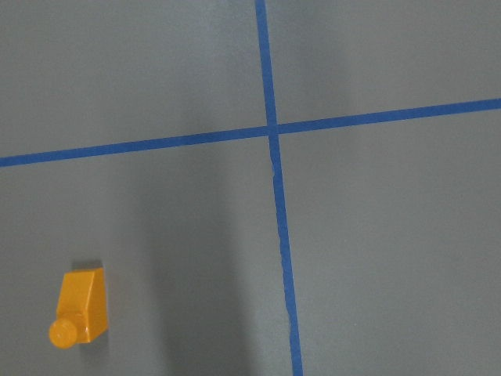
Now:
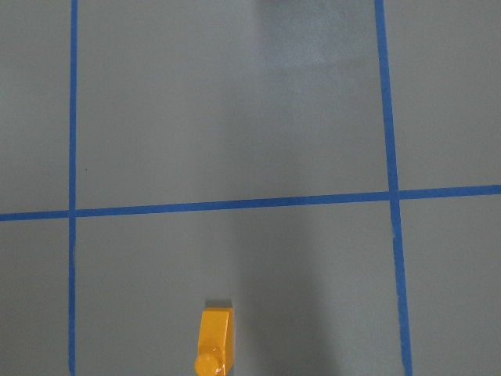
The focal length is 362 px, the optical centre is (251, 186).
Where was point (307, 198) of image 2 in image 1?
[180, 139]
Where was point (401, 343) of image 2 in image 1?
[286, 288]
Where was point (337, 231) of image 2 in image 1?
[214, 173]
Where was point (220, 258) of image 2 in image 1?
[86, 214]
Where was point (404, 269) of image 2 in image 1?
[286, 209]
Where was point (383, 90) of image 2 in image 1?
[258, 13]
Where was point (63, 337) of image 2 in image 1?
out of view
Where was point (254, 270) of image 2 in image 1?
[126, 224]
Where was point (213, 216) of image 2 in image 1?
[75, 166]
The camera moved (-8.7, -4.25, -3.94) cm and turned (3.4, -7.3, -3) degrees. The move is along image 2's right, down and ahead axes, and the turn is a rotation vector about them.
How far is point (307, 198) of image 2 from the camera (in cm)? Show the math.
Match in image 1: (180, 139)
Lens distortion: small
Corrected for the turn = (180, 139) rotated by (-3.4, 7.3, 3) degrees = (229, 159)
Parallax in x = 229 - 307 = -78 px
Pixels from centre = 229 - 251 = -22 px
Depth = (focal length × move right - pixels from centre × move ahead) / parallax = (362 × (-8.7) - (-22) × (-3.94)) / (-78) = (-3149.4 - 86.68) / (-78) = -3236.08 / (-78) = 41.5 cm
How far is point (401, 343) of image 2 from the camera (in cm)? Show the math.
Match in image 1: (286, 288)
Lens distortion: small
Corrected for the turn = (286, 288) rotated by (-3.4, 7.3, 3) degrees = (328, 317)
Parallax in x = 328 - 401 = -73 px
Pixels from centre = 328 - 251 = 77 px
Depth = (focal length × move right - pixels from centre × move ahead) / parallax = (362 × (-8.7) - 77 × (-3.94)) / (-73) = (-3149.4 - (-303.38)) / (-73) = -2846.02 / (-73) = 39.0 cm
